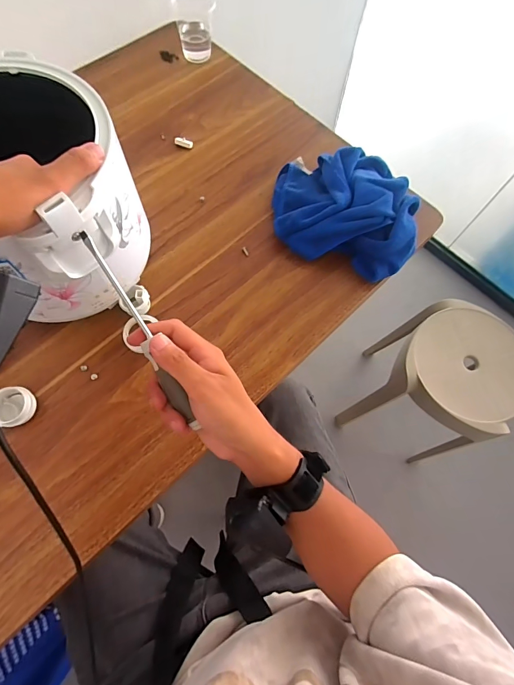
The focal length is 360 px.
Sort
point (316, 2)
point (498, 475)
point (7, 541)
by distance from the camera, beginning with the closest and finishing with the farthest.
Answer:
1. point (7, 541)
2. point (316, 2)
3. point (498, 475)

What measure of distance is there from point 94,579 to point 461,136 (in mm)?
1601

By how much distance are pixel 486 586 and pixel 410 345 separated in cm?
96.7

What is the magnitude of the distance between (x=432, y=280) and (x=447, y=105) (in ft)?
2.070

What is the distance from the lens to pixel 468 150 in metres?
1.229

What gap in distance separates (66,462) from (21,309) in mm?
197

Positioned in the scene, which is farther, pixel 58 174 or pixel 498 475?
pixel 498 475

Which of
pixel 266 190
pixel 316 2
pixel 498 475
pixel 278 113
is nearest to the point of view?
pixel 266 190

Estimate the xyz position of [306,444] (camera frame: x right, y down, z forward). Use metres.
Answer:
(0.078, 0.160, 0.562)

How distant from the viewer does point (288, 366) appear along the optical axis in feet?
1.394

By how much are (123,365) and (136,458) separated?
0.104 metres

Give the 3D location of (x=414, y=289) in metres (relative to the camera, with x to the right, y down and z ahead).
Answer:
(0.578, -0.193, 1.309)

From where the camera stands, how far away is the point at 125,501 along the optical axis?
0.369 metres

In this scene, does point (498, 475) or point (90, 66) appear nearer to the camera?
point (90, 66)

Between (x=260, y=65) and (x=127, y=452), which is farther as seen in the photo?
(x=260, y=65)

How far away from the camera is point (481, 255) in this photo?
1.269m

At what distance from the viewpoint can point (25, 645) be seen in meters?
0.777

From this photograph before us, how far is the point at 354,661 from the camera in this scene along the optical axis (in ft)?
1.016

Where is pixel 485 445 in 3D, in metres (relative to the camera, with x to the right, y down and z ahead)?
(0.766, 0.345, 1.195)

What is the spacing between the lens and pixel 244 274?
0.466 meters

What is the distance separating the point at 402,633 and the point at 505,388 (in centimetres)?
60.4

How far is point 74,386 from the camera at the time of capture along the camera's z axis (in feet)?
1.335

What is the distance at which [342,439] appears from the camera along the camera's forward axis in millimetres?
1223
